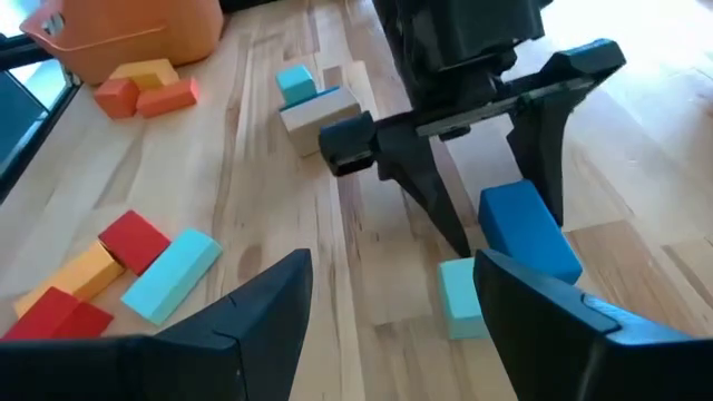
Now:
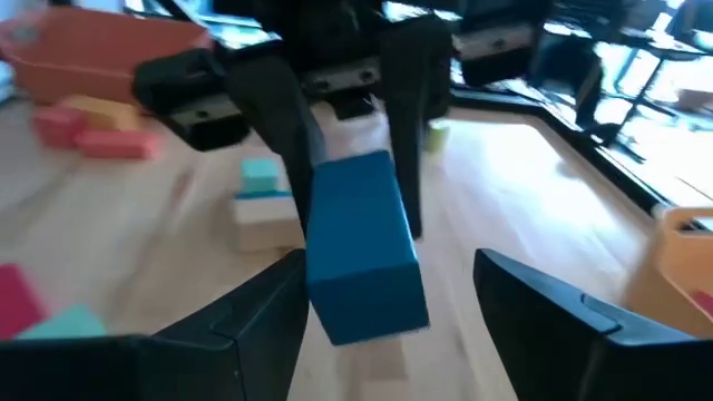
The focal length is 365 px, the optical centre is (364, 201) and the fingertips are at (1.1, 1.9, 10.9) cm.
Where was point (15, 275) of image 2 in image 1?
[136, 217]
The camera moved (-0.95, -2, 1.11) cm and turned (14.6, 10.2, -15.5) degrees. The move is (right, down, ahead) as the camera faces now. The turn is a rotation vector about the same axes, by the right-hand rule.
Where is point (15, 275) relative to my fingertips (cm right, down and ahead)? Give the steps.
Same point in image 1: (136, 217)
Lens distortion: small
Without the rotation = (136, 217) rotated by (-14.6, -10.2, 15.5) degrees = (18, 238)
Parallax in y = 238 - 275 = -37 px
Pixels from centre = 238 - 201 = 37 px
Depth = (focal length * move down - pixels from centre * move ahead) / parallax = (365 * (-2) - 37 * 1.11) / (-37) = (-730 - 41.07) / (-37) = -771.07 / (-37) = 20.8 cm
Right of the camera ≈ -20.1 cm
Down from the camera ≈ 4.3 cm
Offset = (right, down, depth) - fingertips = (-20.1, 4.3, 20.8) - (1.1, 1.9, 10.9) = (-21.2, 2.4, 9.9) cm
Would closing now pinch that exact spot? no
